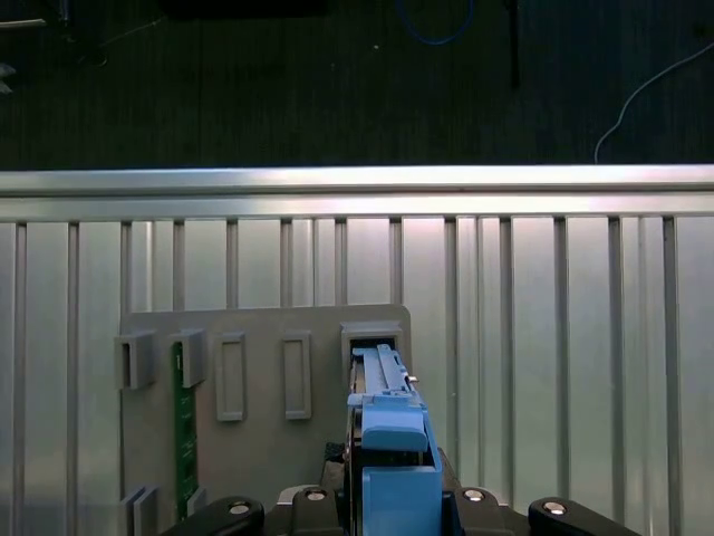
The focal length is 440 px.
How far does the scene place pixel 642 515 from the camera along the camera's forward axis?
1.027 ft

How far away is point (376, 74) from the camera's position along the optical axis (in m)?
1.123

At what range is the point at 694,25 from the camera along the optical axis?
113.4 cm

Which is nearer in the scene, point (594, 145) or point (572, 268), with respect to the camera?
point (572, 268)

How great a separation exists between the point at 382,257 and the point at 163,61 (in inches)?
43.55

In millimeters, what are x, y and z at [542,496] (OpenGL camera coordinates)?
(133, -160, -314)

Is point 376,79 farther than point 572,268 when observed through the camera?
Yes

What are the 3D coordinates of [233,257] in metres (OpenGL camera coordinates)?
(-0.090, 0.012, -0.320)

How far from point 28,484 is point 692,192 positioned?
52.7 cm

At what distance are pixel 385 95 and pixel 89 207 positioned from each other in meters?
0.938

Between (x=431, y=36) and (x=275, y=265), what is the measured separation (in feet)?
3.404

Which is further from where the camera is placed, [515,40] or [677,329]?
[515,40]

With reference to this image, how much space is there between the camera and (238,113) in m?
1.126

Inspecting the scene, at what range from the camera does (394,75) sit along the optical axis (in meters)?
1.123

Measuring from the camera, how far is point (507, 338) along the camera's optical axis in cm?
31.8

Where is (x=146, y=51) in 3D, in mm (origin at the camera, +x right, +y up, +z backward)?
(-548, 576, -1135)

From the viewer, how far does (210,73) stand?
1130 mm

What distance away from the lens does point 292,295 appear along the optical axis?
31.8cm

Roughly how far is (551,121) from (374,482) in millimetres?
1204

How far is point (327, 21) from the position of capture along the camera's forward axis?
1127 millimetres

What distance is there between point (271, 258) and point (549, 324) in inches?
8.11
